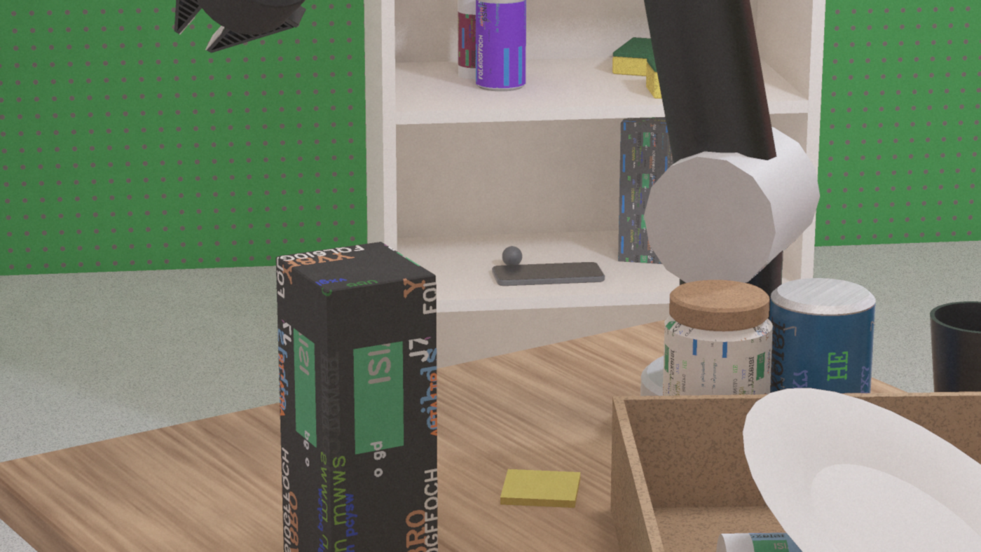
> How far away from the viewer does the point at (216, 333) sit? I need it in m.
3.73 m
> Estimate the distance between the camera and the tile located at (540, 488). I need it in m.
1.48 m
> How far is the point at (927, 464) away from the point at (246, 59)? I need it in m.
2.75 m
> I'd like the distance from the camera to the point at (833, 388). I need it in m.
1.47 m
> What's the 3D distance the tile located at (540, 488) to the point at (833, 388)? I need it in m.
0.19 m
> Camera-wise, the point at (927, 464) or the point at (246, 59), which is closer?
The point at (927, 464)
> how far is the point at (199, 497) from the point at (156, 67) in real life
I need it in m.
2.55 m
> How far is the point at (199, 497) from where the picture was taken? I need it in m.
1.48 m
